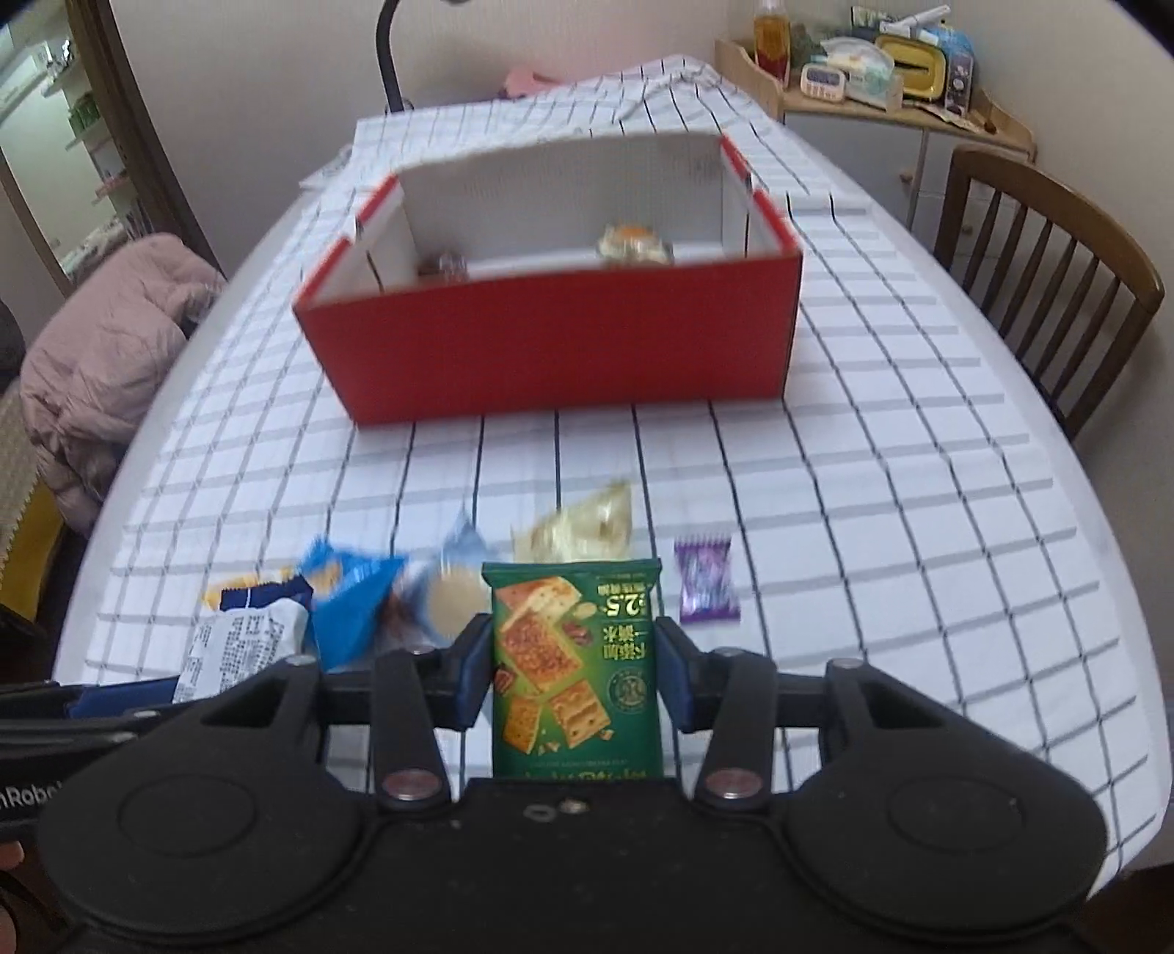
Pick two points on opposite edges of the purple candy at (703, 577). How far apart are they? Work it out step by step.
Actual size ≈ 2.5 cm
Edge pixels: (680, 579), (731, 575)
Apparent size = √((731 − 680)² + (579 − 575)²) = 51 px
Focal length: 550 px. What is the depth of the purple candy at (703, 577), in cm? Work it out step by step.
Depth = focal length × actual size ÷ apparent size = 550 × 2.5 ÷ 51 = 27.0 cm
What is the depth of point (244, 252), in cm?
109.5
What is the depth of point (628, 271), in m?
0.24
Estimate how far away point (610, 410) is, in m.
0.33
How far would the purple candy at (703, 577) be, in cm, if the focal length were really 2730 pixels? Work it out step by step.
Depth = focal length × actual size ÷ apparent size = 2730 × 2.5 ÷ 51 = 133.8 cm
